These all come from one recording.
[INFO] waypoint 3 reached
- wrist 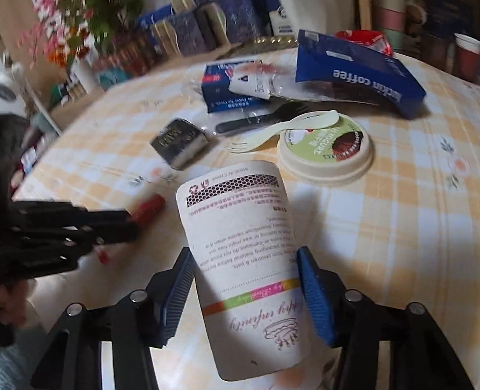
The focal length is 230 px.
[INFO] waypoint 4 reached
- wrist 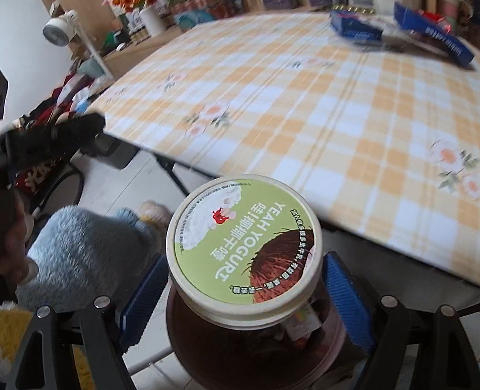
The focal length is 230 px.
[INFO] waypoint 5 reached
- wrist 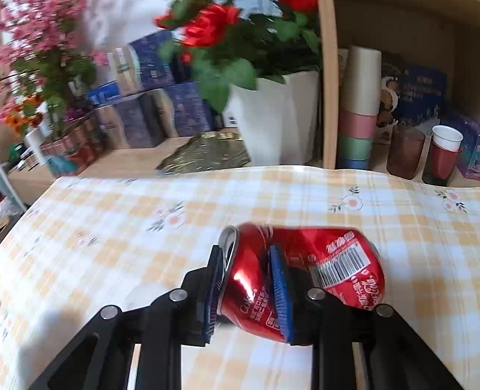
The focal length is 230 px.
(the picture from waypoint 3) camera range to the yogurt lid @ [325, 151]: 17.5 centimeters.
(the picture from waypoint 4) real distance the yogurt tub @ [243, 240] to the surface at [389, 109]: 21.1 centimeters.
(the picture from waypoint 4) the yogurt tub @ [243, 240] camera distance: 11.2 centimeters.
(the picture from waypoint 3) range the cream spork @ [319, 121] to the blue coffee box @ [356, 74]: 6.3 centimeters.
